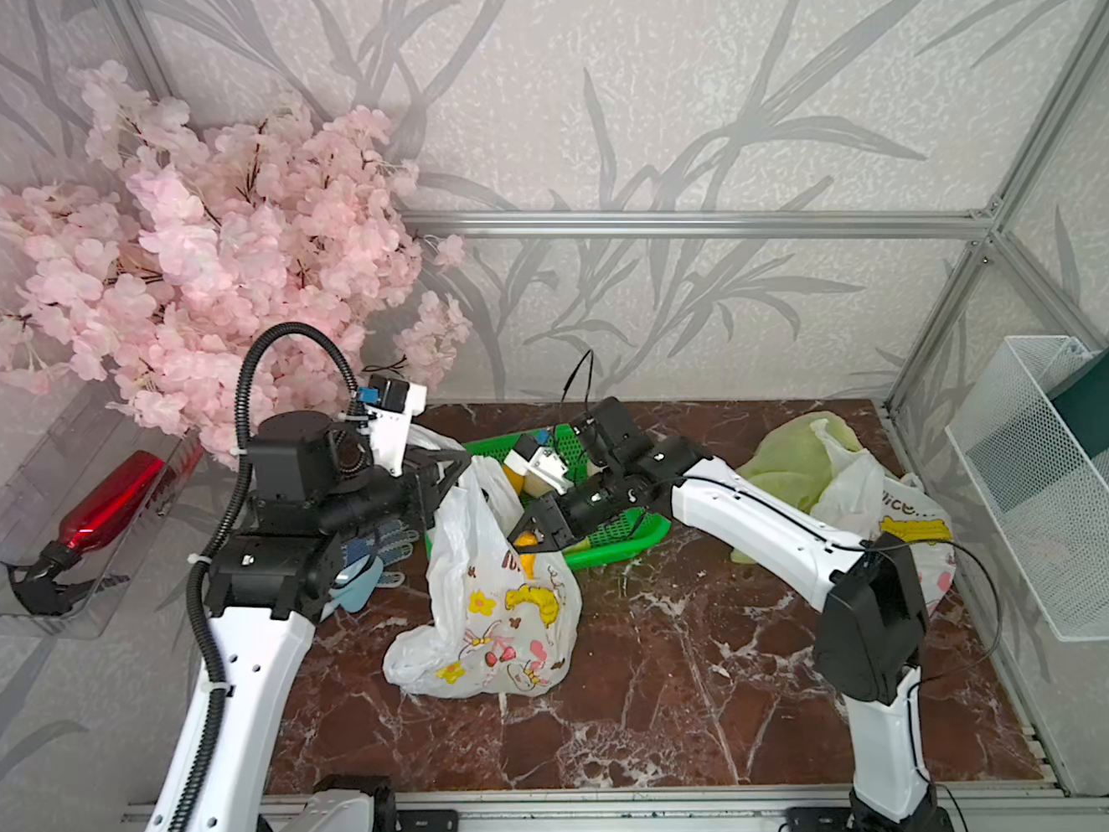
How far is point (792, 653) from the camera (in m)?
0.907
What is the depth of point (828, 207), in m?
0.970
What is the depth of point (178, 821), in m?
0.381
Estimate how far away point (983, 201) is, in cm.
95.2
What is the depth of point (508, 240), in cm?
100.7
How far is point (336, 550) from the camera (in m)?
0.516
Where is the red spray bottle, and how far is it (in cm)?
(46, 589), 59.7 cm
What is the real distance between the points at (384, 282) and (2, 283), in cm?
36.7
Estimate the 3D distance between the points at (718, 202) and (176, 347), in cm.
77.0
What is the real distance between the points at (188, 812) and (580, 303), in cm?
91.2
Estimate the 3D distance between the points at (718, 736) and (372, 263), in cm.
75.0
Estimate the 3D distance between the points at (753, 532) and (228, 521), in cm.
45.1
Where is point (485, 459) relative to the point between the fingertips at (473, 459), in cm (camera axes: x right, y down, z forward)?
0.2, 0.0, 7.2
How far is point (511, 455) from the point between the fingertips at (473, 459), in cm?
9.4
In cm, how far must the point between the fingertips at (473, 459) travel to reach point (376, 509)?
13.4
